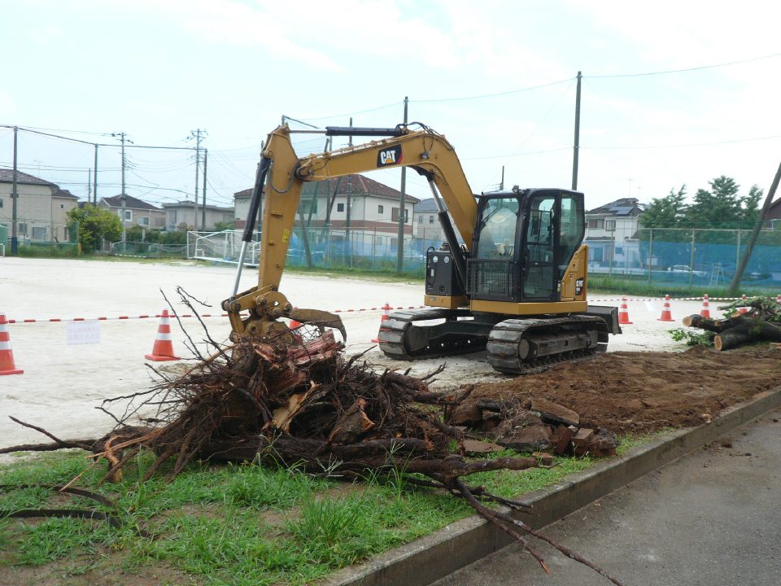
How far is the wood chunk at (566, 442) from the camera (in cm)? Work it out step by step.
Opposite edges: (572, 426), (559, 455)
True size ≈ 26.3 cm
Size in the image = sqrt((572 - 559)^2 + (455 - 426)^2) = 32 px
Focal length ≈ 690 px
Distance = focal length * true size / size in the image = 690 * 26.3 / 32 = 567.1 cm
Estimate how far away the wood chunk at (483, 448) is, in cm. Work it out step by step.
Opposite edges: (463, 447), (503, 447)
True size ≈ 31.3 cm
Size in the image = 503 - 463 = 40 px
Distance = focal length * true size / size in the image = 690 * 31.3 / 40 = 539.9 cm
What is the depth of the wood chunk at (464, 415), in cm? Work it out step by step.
Opposite edges: (451, 413), (482, 413)
True size ≈ 28.0 cm
Size in the image = 482 - 451 = 31 px
Distance = focal length * true size / size in the image = 690 * 28.0 / 31 = 623.2 cm
